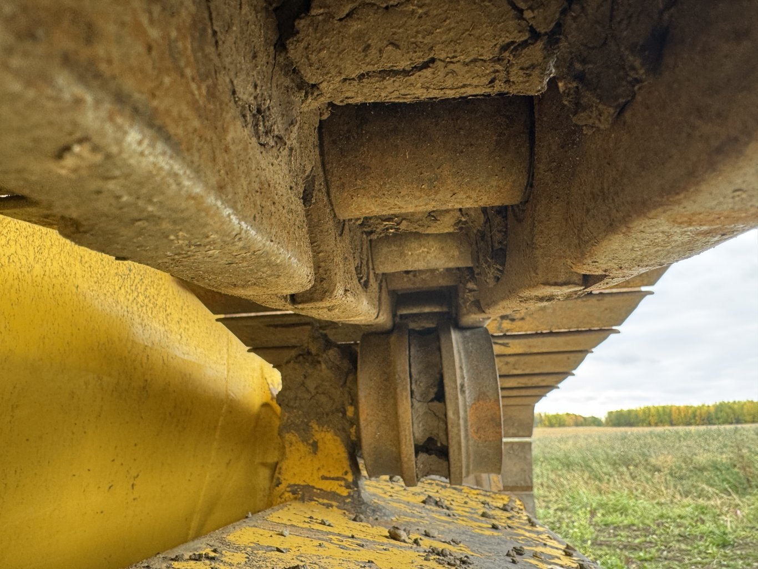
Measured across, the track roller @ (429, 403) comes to 20.0 cm.
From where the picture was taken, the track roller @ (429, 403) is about 86.7 cm away.
